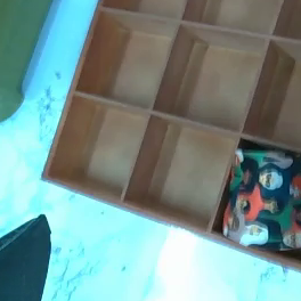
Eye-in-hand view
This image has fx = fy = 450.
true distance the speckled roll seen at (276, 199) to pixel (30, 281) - 21.6 cm
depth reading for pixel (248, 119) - 36.3 cm
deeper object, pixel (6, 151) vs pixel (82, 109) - Pixel (6, 151)
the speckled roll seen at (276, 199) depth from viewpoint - 30.7 cm
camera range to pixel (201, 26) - 39.2 cm
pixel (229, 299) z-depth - 38.8 cm
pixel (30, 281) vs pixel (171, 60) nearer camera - Pixel (30, 281)
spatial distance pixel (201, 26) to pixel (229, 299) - 24.2 cm
